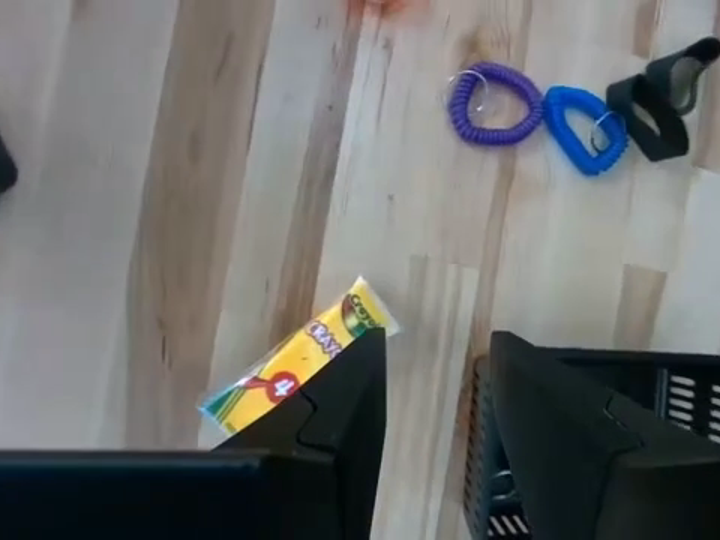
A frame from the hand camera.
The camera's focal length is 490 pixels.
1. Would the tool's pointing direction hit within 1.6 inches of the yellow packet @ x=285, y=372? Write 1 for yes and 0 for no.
0
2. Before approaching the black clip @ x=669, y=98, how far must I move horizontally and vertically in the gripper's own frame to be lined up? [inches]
6.0 to the right; 2.2 up
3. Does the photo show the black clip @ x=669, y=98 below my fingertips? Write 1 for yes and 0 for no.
0
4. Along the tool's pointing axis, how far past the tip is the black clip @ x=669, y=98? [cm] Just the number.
20.5
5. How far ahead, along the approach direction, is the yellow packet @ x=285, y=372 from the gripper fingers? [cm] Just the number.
9.8
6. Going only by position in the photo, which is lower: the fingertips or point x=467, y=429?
point x=467, y=429
